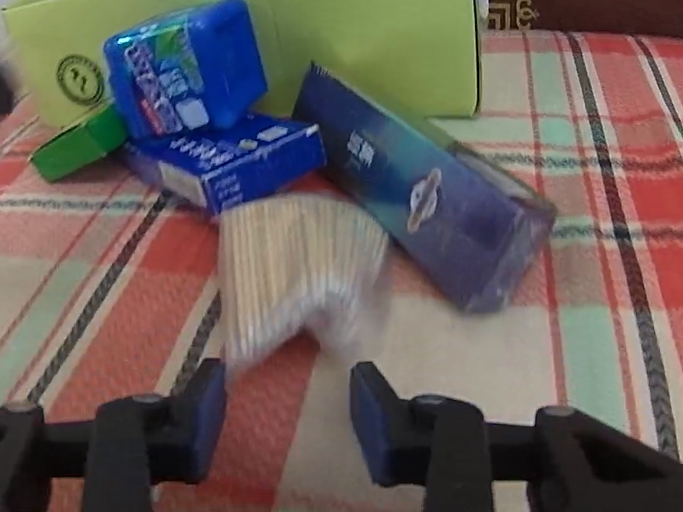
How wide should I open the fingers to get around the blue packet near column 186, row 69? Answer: My estimate is 7.2cm.
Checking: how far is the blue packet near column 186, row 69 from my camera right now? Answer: 24.4cm.
